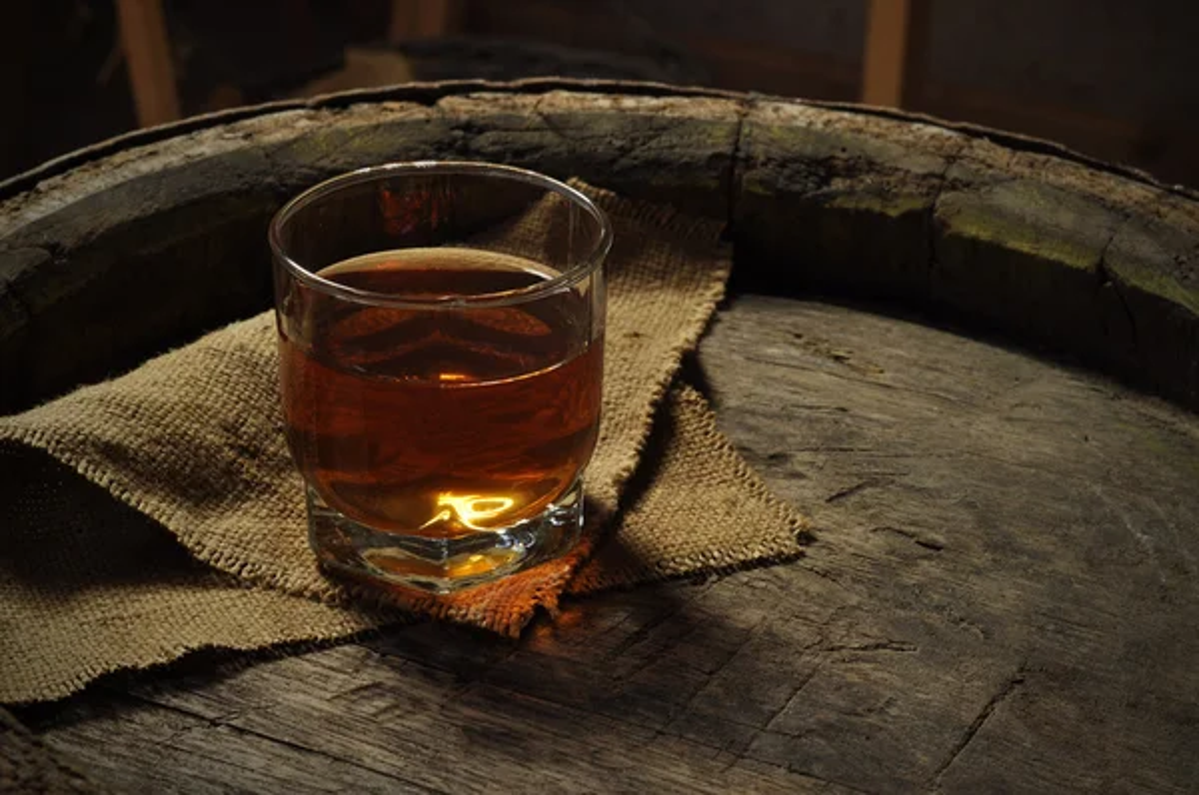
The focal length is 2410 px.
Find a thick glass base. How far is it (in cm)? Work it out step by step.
Location: (442, 554)
Edges: (316, 554), (578, 536)
Size in pixels = √((578 − 316)² + (554 − 536)²) = 263 px
Actual size ≈ 6.6 cm
Distance = focal length × actual size / size in pixels = 2410 × 6.6 / 263 = 60.5 cm
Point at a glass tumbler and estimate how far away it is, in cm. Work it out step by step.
Location: (442, 366)
Edges: (438, 590), (442, 162)
Size in pixels = √((442 − 438)² + (590 − 162)²) = 428 px
Actual size ≈ 10.5 cm
Distance = focal length × actual size / size in pixels = 2410 × 10.5 / 428 = 59.1 cm
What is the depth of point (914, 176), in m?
0.76
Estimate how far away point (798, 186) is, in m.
0.76
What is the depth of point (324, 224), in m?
0.62
